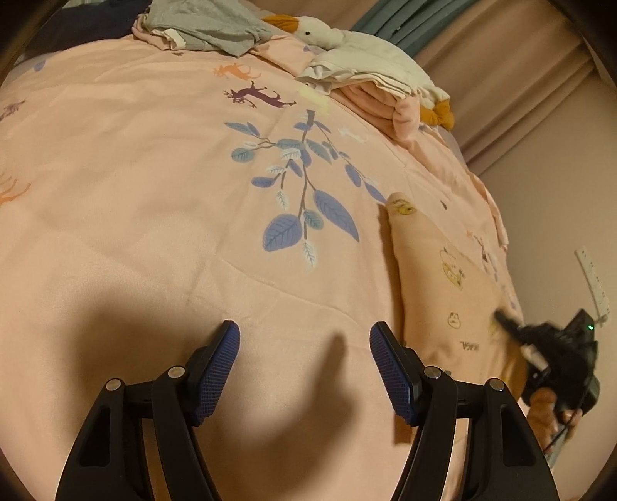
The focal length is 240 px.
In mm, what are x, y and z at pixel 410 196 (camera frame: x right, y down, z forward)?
(169, -113, 359)

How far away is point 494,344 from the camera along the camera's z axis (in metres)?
0.171

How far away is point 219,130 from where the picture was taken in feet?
0.604

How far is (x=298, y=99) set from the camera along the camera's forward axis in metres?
0.326

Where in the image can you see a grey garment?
[204, 27]

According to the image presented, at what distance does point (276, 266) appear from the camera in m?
0.144

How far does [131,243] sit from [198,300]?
49mm

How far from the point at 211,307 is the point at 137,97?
0.739ft

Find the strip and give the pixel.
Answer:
[592, 284]

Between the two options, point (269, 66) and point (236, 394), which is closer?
point (236, 394)

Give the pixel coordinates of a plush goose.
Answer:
[326, 35]

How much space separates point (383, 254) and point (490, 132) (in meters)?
1.634

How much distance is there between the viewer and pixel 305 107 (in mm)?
320

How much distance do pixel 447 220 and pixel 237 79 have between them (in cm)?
45.7

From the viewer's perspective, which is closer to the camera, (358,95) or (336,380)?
(336,380)

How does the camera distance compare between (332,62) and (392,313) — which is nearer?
(392,313)

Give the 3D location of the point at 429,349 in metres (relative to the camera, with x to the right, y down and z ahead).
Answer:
(0.085, 0.060, 0.145)

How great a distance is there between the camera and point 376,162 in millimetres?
354

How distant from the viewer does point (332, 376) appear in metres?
0.126

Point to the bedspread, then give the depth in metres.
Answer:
[154,192], 0.121 metres

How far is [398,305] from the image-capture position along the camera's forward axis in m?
0.194
